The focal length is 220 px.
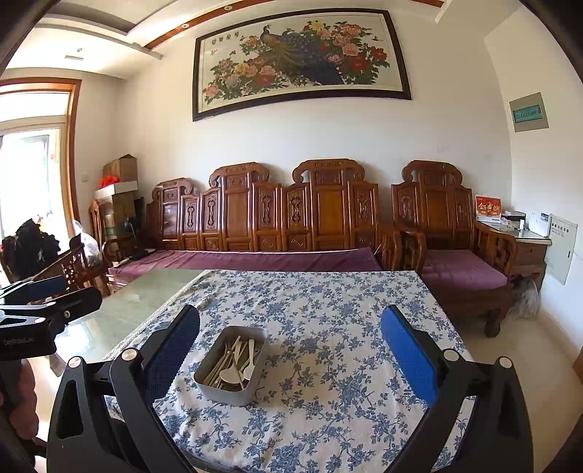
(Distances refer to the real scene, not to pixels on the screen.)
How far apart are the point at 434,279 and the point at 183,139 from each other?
7.177 ft

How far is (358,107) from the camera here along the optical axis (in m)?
1.384

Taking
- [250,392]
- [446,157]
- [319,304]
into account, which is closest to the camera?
[250,392]

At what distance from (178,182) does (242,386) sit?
6.251ft

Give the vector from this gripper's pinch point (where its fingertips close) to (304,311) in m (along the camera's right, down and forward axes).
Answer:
(0.044, 0.174, 0.559)

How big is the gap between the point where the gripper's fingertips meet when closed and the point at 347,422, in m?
0.354

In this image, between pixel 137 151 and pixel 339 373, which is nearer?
pixel 339 373

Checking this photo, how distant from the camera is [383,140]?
1420mm

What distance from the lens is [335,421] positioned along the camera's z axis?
31.3cm

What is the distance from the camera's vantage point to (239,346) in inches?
20.32

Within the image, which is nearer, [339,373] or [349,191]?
[339,373]

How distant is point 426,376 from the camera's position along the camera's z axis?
0.061 m

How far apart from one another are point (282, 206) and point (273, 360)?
127.5cm

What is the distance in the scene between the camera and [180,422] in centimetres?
29.8

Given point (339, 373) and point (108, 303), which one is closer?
point (339, 373)

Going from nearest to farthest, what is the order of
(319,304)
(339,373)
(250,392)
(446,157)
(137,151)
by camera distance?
(250,392)
(339,373)
(319,304)
(446,157)
(137,151)

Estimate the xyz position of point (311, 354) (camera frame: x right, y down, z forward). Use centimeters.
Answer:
(5.2, 26.7, 50.2)

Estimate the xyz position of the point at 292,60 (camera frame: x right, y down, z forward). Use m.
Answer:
(0.017, -1.476, 1.336)

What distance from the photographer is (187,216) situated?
6.004ft

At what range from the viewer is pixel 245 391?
351 mm

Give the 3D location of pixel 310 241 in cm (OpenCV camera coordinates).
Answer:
(14.3, -2.8, 160.6)

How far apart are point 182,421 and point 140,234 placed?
6.588 ft

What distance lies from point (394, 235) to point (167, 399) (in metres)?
1.056

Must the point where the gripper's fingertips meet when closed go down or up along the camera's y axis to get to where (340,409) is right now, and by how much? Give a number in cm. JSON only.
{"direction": "down", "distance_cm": 27.9}

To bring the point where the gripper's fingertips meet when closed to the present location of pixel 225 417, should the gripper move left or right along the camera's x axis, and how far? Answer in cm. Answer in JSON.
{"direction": "left", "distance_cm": 12.6}

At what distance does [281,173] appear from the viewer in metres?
1.652

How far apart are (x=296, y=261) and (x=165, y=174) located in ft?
5.048
